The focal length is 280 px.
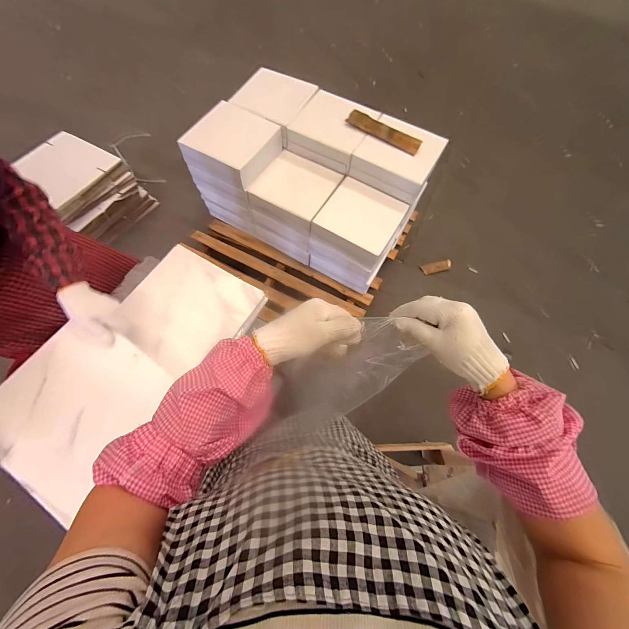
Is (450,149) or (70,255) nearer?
(70,255)

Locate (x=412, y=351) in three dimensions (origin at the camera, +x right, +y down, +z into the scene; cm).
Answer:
(14.0, 5.2, 39.6)

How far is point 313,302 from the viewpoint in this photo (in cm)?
35.4

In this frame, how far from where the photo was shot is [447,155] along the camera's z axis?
2058mm

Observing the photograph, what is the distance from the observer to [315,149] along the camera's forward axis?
50.23 inches

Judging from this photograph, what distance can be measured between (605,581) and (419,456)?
1117mm

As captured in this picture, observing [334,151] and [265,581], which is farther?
[334,151]

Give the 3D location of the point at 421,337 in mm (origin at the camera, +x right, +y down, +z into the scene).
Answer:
(132, 28, 341)

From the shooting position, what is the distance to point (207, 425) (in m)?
0.312

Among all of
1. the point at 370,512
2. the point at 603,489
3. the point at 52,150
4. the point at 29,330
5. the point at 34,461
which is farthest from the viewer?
the point at 603,489

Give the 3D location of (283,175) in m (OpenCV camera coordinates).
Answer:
(-0.143, -0.640, 1.267)

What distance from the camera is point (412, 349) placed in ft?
1.297

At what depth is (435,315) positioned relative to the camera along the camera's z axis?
33.5 centimetres

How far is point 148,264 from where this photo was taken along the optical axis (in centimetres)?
86.1

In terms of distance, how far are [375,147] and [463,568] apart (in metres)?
1.380

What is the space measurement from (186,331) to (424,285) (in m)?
1.389

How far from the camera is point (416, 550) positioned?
0.191 meters

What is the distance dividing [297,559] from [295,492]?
2.16 inches

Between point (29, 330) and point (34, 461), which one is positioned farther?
point (29, 330)

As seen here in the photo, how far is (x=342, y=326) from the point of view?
13.51 inches

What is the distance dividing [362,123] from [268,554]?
4.831ft

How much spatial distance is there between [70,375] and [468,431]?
0.701m

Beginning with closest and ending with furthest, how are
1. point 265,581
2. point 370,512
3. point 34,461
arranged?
point 265,581 → point 370,512 → point 34,461
